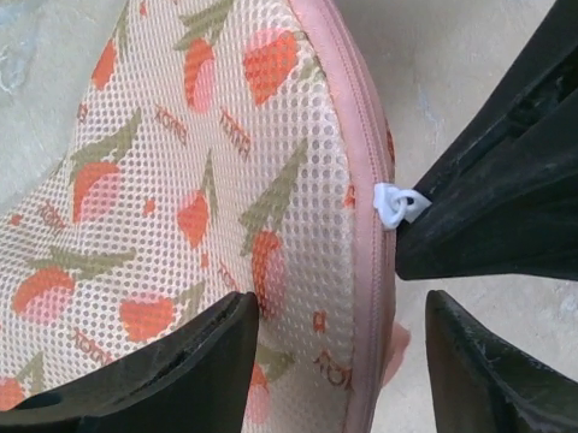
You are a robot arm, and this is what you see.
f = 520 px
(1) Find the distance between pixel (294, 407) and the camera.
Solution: Roughly 13.8 centimetres
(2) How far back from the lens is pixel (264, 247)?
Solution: Roughly 13.9 centimetres
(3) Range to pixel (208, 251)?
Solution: Roughly 18.6 centimetres
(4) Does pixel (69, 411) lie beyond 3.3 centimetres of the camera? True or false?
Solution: True
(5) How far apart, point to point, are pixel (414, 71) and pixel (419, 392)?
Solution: Roughly 16.4 centimetres
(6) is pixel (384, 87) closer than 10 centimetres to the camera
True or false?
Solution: False
